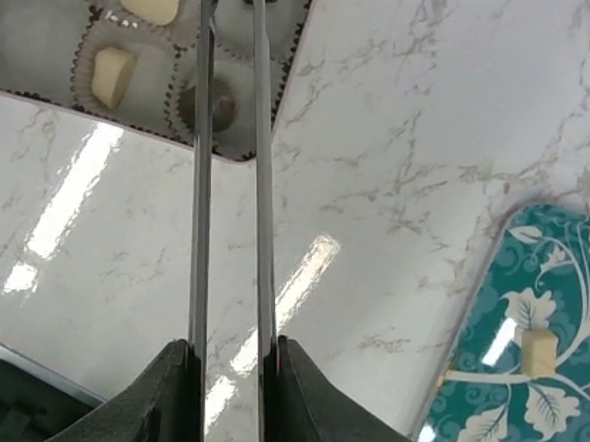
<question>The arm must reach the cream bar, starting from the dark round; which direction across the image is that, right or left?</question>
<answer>left</answer>
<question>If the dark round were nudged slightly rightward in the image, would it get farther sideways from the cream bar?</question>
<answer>yes</answer>
